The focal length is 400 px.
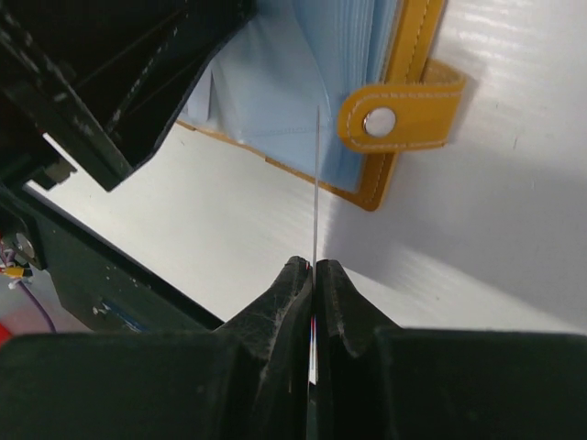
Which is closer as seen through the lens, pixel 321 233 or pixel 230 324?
pixel 230 324

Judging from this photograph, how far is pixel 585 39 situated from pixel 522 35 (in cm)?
1.6

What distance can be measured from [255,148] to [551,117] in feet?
0.38

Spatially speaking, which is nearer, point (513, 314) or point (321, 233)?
point (513, 314)

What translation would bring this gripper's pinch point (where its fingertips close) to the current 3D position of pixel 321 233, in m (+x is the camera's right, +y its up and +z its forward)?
(0.006, 0.011, 0.041)

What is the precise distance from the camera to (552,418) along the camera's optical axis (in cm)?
2.8

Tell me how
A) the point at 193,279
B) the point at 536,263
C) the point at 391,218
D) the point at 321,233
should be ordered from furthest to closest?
the point at 193,279 > the point at 321,233 > the point at 391,218 > the point at 536,263

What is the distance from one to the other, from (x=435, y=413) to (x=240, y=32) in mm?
158

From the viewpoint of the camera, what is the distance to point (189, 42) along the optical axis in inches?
5.22

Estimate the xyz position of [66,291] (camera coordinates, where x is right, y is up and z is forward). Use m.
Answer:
(-0.241, -0.077, 0.436)

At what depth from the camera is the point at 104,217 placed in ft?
1.04

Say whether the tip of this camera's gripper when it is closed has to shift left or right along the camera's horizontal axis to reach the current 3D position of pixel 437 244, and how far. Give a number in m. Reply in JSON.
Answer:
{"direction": "right", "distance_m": 0.050}

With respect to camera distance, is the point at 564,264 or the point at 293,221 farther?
the point at 293,221

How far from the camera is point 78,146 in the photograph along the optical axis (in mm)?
107

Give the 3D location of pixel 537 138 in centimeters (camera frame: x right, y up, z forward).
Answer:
(7.7, 2.6, 11.9)

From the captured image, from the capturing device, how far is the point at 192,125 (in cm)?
20.2

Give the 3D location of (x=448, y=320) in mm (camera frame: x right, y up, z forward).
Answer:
(68, -44, 168)

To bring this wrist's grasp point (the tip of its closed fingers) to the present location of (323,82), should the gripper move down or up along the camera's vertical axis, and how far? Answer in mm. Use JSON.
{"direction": "up", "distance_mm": 67}

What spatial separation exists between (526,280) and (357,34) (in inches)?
4.18

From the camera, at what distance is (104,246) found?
0.36 metres

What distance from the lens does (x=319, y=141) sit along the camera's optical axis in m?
0.15

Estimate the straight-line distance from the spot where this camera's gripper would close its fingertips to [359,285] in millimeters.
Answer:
50

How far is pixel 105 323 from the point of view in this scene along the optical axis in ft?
1.33

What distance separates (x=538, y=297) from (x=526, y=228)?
1.12 inches

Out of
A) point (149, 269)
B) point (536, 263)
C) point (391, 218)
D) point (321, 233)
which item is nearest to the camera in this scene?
point (536, 263)

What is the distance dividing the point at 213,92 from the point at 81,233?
25.3cm

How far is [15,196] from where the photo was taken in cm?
40.0
